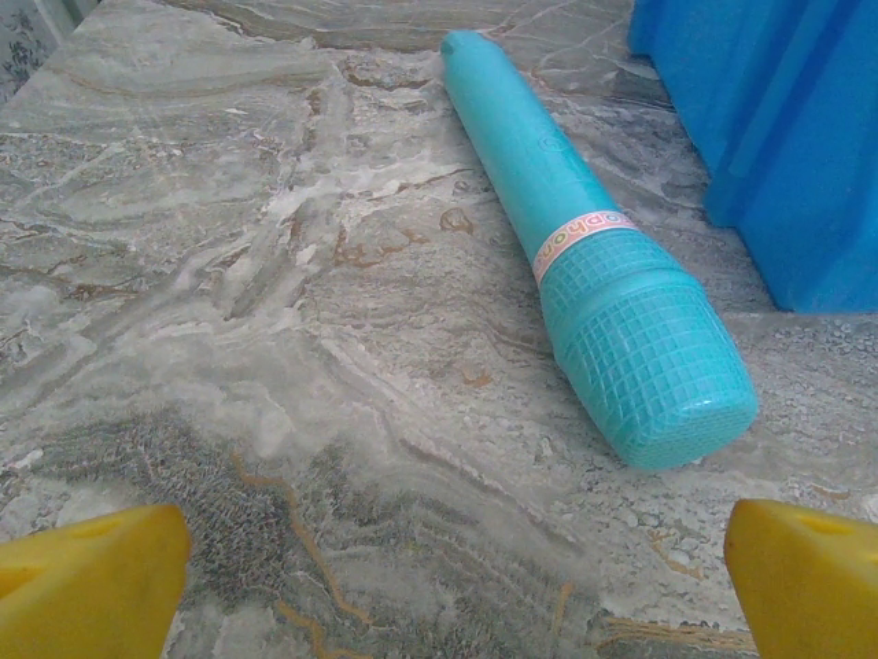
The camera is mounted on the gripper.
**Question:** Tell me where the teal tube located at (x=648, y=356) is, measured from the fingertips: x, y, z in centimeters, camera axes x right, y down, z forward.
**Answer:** (4.8, -2.9, 3.7)

